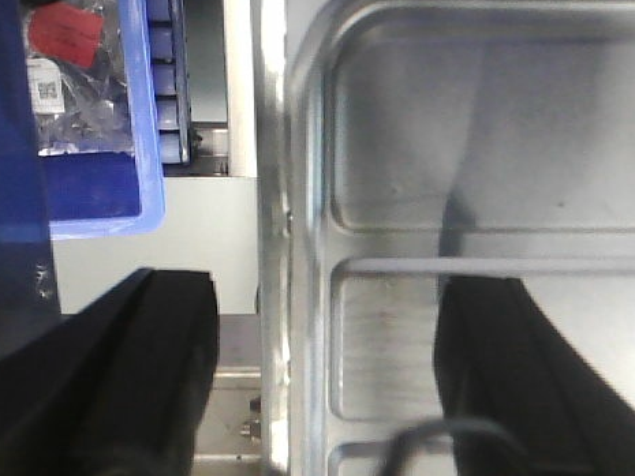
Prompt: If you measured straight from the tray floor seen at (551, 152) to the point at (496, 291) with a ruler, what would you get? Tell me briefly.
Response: I get 3.1 cm.

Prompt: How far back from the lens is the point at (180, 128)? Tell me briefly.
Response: I'd say 67.6 cm.

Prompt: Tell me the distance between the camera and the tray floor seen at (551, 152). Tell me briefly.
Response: Maybe 12.5 cm.

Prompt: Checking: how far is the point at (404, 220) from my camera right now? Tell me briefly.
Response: 12.8 cm from the camera.

